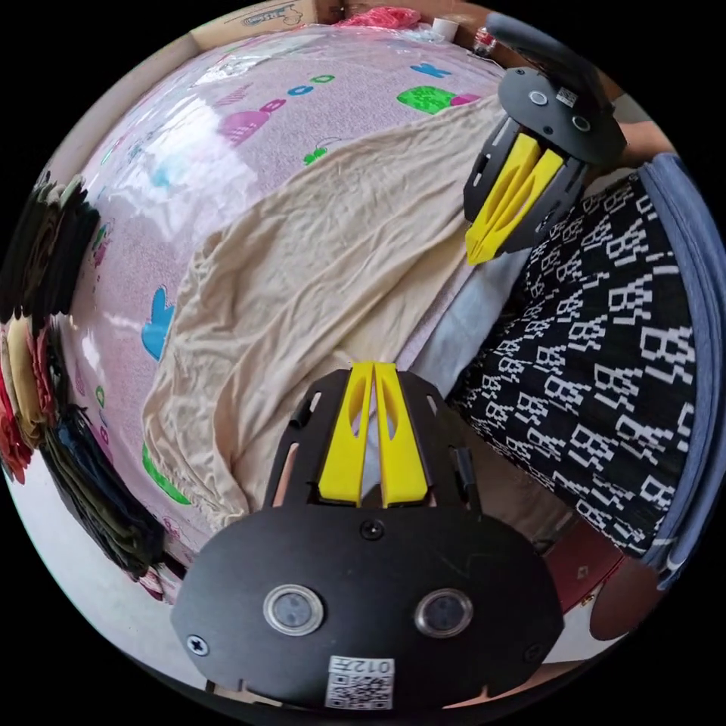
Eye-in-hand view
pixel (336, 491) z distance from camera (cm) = 6.2
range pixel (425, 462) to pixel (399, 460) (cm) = 0.9
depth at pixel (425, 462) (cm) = 7.0
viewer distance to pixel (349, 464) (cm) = 7.1
